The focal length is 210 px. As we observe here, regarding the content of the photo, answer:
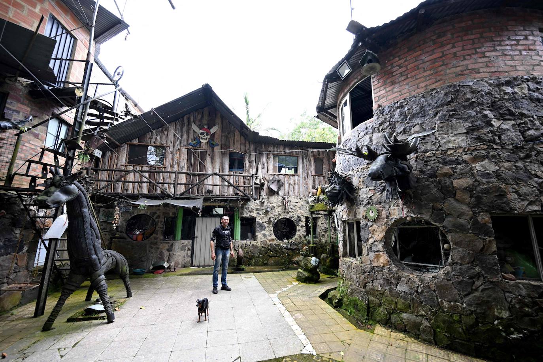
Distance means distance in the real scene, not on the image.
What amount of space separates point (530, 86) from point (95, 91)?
11284 millimetres

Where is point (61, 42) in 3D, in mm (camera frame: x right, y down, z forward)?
(-6683, -4403, 6578)

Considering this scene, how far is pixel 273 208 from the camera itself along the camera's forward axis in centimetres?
997

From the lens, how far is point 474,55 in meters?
3.92

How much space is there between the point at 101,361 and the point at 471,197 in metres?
6.11

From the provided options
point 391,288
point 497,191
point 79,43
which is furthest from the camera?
point 79,43

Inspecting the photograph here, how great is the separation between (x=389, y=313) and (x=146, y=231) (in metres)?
8.98

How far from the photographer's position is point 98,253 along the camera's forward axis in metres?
4.08

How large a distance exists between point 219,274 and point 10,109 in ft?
24.8

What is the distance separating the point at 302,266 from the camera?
22.9ft

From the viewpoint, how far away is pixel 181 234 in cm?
912

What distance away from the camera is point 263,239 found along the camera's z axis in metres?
9.57

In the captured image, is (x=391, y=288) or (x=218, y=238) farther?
(x=218, y=238)

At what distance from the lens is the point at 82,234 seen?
3828 millimetres

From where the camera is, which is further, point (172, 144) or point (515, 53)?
point (172, 144)

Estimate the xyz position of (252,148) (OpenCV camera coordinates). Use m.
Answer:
(-0.96, -1.68, 10.52)

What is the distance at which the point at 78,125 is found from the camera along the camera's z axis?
5238mm

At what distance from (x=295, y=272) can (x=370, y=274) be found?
14.6ft

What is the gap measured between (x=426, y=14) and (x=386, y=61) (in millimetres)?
974

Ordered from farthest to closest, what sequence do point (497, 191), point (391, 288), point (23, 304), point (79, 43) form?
point (79, 43)
point (23, 304)
point (391, 288)
point (497, 191)

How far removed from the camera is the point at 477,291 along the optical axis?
10.6ft

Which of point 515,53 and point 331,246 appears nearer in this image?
point 515,53

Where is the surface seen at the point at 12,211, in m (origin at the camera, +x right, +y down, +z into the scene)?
(-6.52, 0.77, 5.19)
